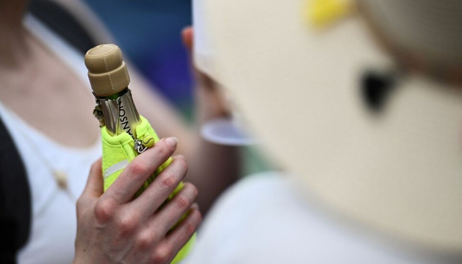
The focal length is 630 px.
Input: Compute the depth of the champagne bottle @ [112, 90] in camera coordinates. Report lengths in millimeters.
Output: 581
